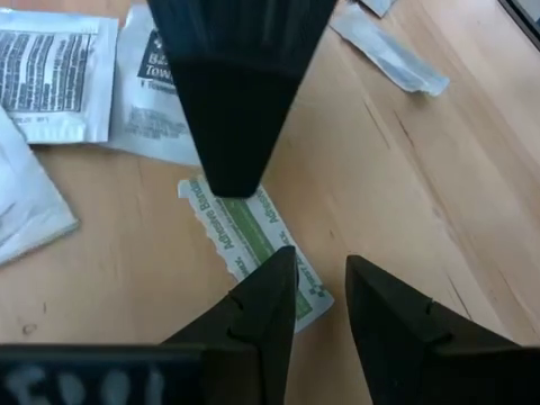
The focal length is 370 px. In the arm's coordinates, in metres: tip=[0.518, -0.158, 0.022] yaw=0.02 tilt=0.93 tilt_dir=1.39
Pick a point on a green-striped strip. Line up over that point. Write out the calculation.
Green-striped strip: at (255, 239)
Spot straight below the gripper: (315, 269)
Gap right in the picture ≈ -0.019 m
Gap up in the picture ≈ 0.007 m
Picture right, in the arm's axes = (cos(yaw), sin(yaw)) = (cos(0.02), sin(0.02)) = (1.000, 0.020)
Picture up, in the arm's axes = (-sin(yaw), cos(yaw)) = (-0.020, 1.000)
Move = gap right · picture right + gap up · picture up = -0.019 · (1.000, 0.020) + 0.007 · (-0.020, 1.000) = (-0.019, 0.007) m
New position = tip + move = (0.518, -0.158) + (-0.019, 0.007) = (0.499, -0.151) m
Distance to move = √((-0.019)² + 0.007²) = 0.02025 m
Lined up before the move (within 0.02 m)? 0.02025 ≥ 0.02, so no
